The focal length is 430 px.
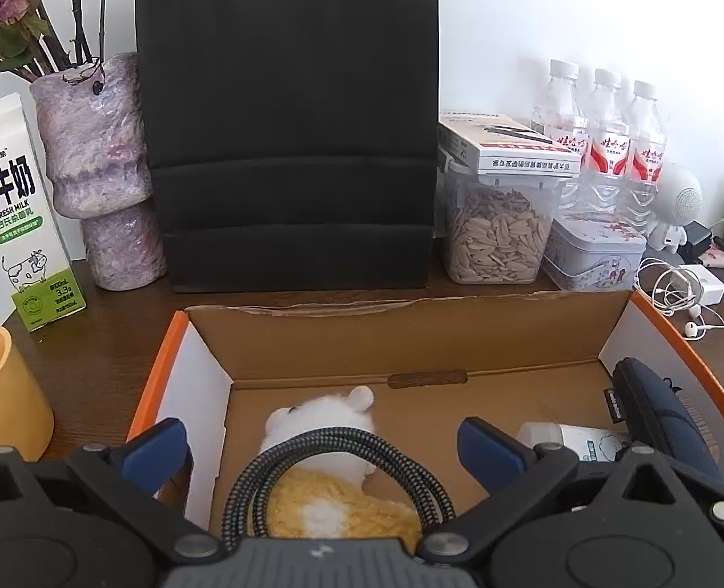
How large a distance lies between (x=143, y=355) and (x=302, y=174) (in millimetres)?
204

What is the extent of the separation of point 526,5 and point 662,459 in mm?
466

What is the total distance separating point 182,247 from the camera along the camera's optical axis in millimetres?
378

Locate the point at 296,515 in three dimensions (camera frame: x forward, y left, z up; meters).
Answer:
(0.153, 0.025, -0.088)

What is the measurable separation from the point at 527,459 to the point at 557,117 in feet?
1.380

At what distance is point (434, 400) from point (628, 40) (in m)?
0.482

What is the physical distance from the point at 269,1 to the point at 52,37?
7.64 inches

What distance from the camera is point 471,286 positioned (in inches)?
16.28

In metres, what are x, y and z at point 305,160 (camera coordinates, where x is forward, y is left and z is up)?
(0.346, 0.046, 0.113)

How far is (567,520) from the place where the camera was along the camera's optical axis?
61 mm

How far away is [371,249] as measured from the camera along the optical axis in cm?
38.8

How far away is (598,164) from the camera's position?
416mm

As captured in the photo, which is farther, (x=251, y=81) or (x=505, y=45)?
(x=505, y=45)

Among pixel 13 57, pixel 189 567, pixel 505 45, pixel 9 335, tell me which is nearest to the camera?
pixel 189 567

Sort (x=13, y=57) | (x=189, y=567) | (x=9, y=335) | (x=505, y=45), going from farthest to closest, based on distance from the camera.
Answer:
(x=505, y=45) → (x=13, y=57) → (x=9, y=335) → (x=189, y=567)

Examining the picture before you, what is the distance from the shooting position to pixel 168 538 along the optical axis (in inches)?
2.19

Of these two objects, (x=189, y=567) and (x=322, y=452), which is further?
(x=322, y=452)

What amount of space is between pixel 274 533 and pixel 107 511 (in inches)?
3.86

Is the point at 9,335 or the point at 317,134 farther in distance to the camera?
the point at 317,134

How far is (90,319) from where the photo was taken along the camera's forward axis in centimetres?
35.9

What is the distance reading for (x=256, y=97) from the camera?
0.316 metres

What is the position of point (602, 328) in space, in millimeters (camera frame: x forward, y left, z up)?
(294, -188, -24)

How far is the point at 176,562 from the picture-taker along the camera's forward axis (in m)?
0.050
